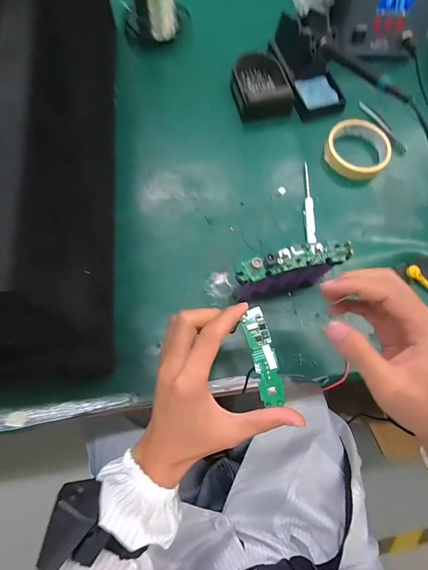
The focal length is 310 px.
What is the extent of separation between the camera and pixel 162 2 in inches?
18.92

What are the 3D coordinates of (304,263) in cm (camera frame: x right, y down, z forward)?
(9.0, -2.1, 30.8)

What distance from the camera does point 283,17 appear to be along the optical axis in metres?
0.468

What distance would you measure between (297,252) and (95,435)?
1.274ft

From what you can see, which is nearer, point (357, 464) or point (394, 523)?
point (357, 464)

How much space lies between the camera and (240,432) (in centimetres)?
23.9

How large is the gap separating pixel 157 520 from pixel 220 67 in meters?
0.628

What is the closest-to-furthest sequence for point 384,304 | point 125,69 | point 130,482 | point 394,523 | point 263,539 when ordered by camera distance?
point 384,304
point 130,482
point 263,539
point 125,69
point 394,523

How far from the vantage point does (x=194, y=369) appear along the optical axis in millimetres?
239

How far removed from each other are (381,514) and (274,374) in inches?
23.87

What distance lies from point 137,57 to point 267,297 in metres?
0.462

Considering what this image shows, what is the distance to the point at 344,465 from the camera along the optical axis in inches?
17.24

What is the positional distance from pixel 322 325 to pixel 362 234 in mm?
139

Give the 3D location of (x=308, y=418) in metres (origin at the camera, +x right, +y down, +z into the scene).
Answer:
(0.132, 0.186, 0.425)

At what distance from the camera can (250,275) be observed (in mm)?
300

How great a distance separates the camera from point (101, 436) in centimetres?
45.2

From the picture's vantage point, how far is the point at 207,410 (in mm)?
237

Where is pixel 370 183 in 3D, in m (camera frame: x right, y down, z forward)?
(0.222, -0.143, 0.439)

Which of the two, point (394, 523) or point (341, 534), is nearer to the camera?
point (341, 534)

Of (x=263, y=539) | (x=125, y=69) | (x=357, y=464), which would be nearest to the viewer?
(x=263, y=539)

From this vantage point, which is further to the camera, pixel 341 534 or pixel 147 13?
pixel 147 13

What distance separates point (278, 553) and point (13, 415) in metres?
0.337

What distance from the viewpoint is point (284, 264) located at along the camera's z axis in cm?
30.4
